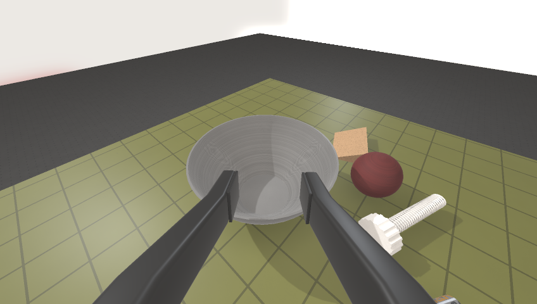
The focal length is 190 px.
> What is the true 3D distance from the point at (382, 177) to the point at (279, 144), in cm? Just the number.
13
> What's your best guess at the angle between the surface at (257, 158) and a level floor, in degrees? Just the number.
51
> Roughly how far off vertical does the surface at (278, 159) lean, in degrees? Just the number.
38
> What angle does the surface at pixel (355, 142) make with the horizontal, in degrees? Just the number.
26
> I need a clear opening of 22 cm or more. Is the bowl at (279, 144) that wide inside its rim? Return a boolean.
False
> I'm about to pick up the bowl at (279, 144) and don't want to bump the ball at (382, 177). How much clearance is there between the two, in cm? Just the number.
5
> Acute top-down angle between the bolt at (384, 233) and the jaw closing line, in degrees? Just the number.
26
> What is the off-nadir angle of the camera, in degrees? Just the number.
49
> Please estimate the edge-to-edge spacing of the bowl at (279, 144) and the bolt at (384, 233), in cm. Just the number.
5
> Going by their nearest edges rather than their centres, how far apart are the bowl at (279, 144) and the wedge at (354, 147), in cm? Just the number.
8
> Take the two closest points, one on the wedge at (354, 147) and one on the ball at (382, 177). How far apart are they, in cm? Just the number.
2
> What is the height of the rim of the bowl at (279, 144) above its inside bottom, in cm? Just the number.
7
